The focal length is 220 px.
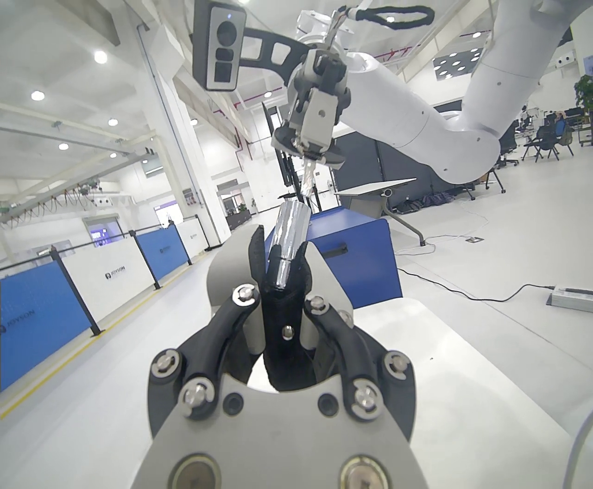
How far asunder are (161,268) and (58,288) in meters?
2.005

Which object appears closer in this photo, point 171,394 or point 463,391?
point 171,394

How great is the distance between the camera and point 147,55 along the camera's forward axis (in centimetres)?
403.3

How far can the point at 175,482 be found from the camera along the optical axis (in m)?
0.045

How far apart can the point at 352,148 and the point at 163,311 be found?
148.96 inches

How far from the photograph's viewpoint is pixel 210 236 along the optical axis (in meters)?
6.478

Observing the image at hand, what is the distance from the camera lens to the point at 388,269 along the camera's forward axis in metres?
0.669

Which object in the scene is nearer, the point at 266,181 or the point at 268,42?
the point at 268,42

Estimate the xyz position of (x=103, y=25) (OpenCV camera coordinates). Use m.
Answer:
(-3.109, -3.847, 3.337)

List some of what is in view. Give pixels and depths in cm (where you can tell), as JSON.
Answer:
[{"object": "key", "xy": [307, 179]}, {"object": "lock", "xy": [290, 230], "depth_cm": 12.1}]

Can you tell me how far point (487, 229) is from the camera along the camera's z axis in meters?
2.214

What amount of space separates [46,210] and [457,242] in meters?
7.360

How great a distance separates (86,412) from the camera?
137.2cm

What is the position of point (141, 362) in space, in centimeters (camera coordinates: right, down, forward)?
(-120.0, 96.9, 181.2)

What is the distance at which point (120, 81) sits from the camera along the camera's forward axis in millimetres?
4159

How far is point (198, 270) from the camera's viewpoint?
15.111 feet

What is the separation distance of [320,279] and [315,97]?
0.140m

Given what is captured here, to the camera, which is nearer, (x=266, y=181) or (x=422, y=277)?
(x=422, y=277)
